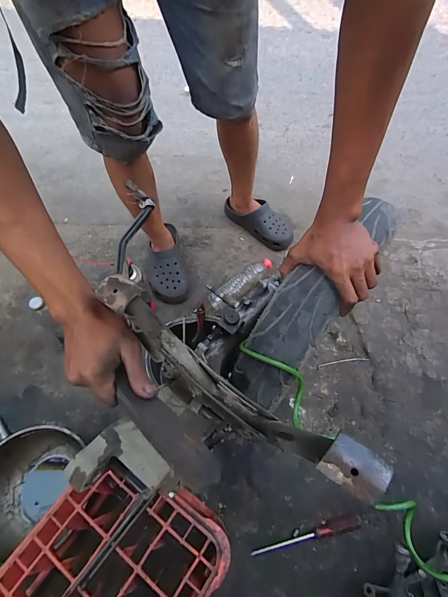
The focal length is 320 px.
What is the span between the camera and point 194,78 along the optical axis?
0.609 m

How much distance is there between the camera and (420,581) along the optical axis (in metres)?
0.589

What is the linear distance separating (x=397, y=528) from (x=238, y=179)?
3.034 feet

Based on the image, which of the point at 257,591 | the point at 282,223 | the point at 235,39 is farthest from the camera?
the point at 282,223

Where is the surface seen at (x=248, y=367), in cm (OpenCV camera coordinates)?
(3.7, 10.7, 49.3)

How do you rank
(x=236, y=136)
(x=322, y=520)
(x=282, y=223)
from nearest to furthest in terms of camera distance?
1. (x=322, y=520)
2. (x=236, y=136)
3. (x=282, y=223)

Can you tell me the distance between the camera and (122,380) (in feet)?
1.120

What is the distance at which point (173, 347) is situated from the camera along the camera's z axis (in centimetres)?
35.2

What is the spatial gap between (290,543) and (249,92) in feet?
3.056

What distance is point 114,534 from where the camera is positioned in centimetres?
48.2

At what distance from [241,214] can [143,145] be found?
1.766 feet

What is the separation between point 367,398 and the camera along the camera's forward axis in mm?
819

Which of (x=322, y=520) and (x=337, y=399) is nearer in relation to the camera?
(x=322, y=520)

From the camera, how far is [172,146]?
1.278 meters

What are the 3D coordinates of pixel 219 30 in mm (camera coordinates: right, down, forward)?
(-8, -450, 537)

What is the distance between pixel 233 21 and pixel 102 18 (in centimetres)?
21.2

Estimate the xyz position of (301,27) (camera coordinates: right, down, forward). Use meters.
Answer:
(0.424, -1.492, 1.768)

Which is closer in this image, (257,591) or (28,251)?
(28,251)

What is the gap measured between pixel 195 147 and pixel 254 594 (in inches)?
54.25

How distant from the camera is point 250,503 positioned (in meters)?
0.715

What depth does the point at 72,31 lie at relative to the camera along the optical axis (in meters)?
0.439

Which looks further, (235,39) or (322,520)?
(322,520)

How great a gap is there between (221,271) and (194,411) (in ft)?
2.064
